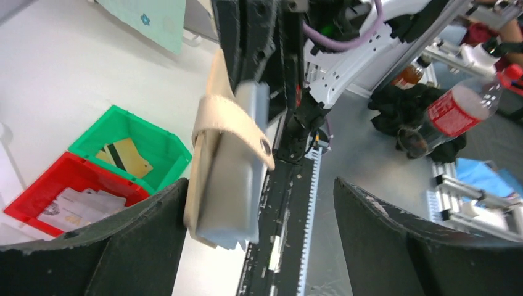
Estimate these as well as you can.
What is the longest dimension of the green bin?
~18.2 cm
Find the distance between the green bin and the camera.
~54.0 cm
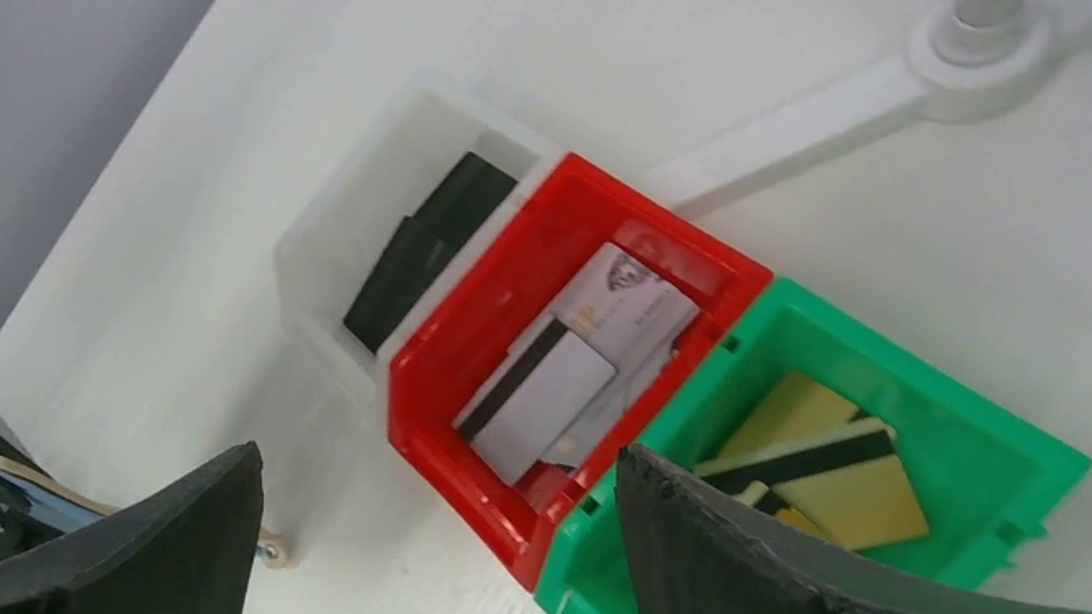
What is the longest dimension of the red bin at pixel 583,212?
~17.8 cm
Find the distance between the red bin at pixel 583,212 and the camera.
~36.8 cm
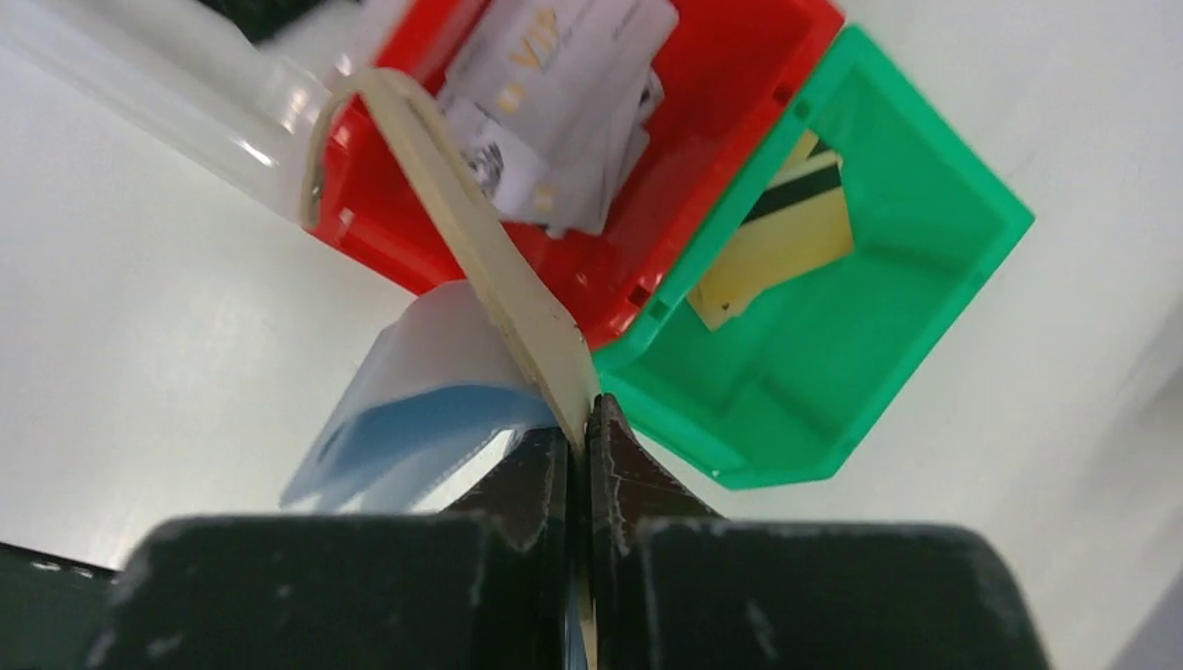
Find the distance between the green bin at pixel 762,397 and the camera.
~31.4 cm
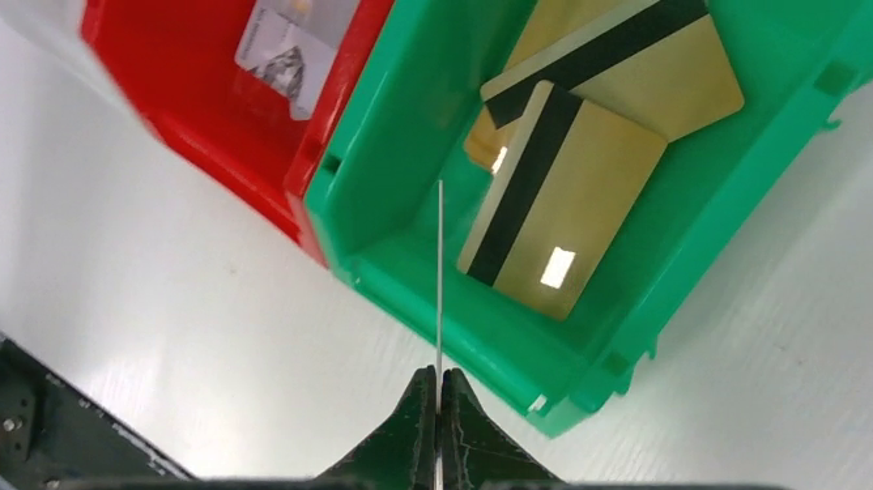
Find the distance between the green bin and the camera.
~20.2 cm
